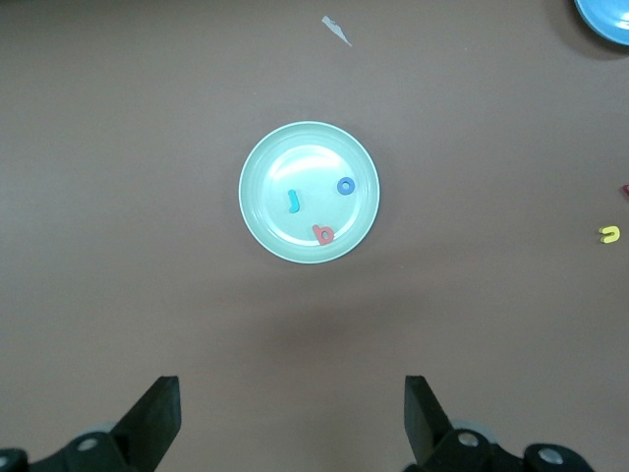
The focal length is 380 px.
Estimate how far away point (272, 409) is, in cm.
60.2
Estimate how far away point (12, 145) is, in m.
0.552
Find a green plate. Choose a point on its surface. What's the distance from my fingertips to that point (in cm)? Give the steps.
Where the fingertips would meet: pixel (293, 384), depth ≈ 16.4 cm
Green plate: pixel (309, 189), depth ≈ 55.1 cm
Forward = object depth - fingertip depth = 55.1 - 16.4 = 38.7 cm
Right of the fingertips ≈ -0.2 cm
Down from the fingertips ≈ -13.6 cm
Total distance = √(forward² + right² + down²) = √(38.7² + (-0.2)² + (-13.6)²) = 41.0 cm
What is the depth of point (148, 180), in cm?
55.6
